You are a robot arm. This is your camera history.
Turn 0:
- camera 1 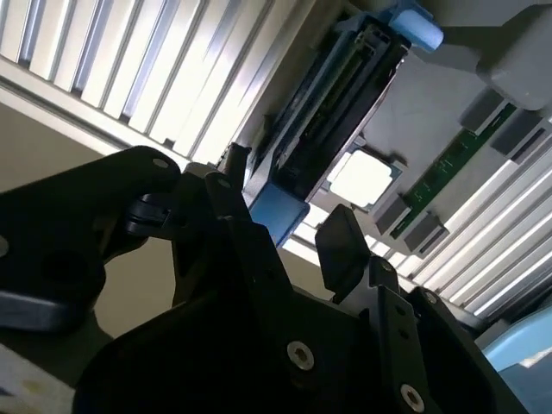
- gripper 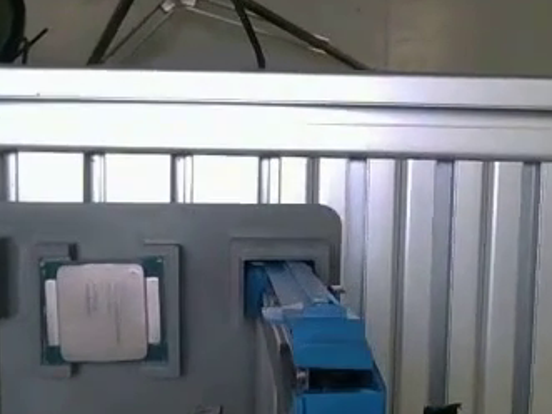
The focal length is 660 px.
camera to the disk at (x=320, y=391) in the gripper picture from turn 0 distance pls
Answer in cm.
About 14.2 cm
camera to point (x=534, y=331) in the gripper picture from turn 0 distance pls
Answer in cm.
About 30.3 cm
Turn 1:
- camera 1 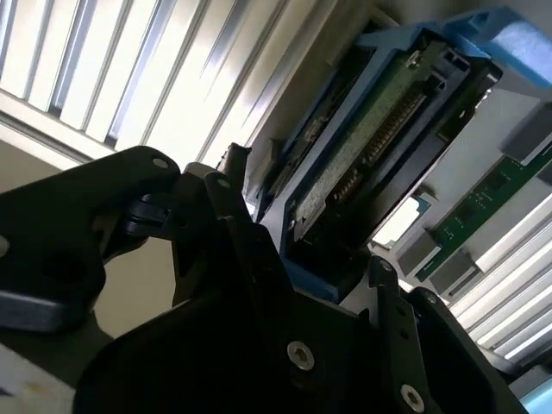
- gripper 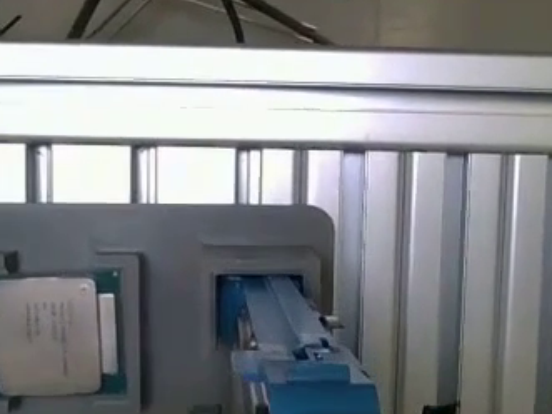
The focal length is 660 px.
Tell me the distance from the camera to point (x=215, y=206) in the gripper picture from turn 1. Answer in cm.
About 24.4 cm
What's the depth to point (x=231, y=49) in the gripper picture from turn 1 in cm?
About 24.8 cm
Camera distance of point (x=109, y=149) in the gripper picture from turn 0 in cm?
About 29.4 cm
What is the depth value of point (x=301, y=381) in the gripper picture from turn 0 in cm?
About 14.5 cm
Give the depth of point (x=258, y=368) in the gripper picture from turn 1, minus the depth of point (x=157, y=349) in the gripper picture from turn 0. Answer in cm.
-14.2 cm
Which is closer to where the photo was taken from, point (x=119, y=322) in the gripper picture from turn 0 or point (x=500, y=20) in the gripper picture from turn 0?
Point (x=119, y=322) in the gripper picture from turn 0
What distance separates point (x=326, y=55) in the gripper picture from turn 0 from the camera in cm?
About 105.5 cm
